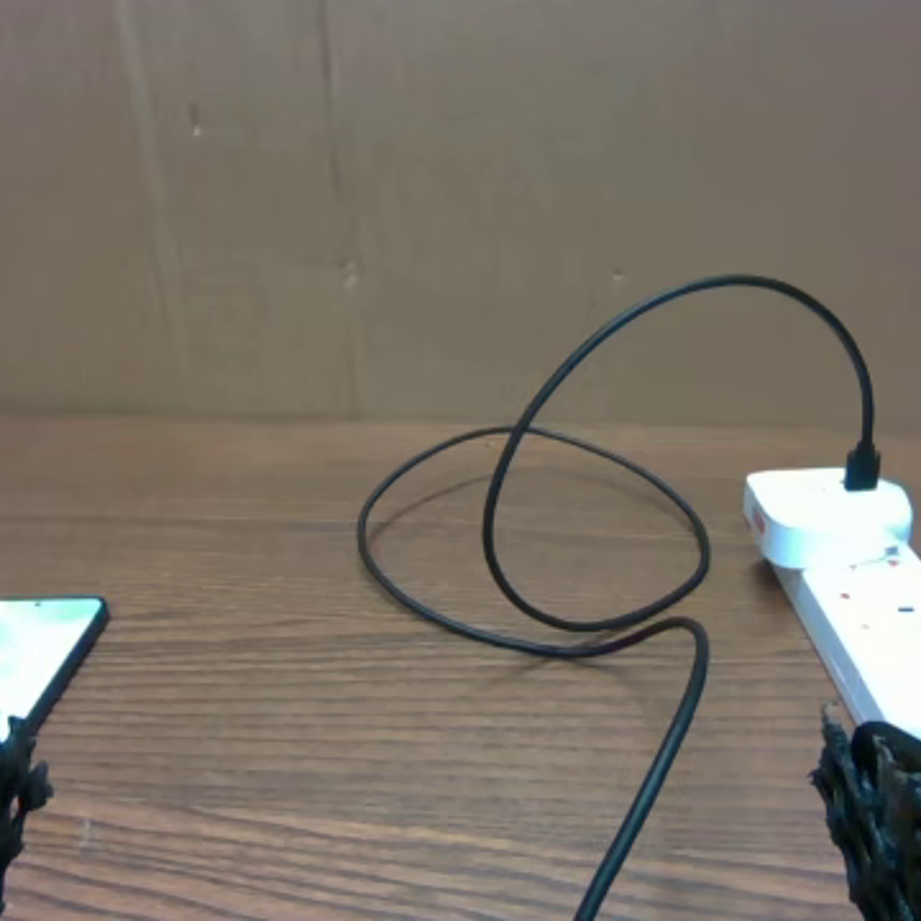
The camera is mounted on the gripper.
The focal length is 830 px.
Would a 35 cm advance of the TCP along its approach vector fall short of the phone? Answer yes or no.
no

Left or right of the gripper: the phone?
left

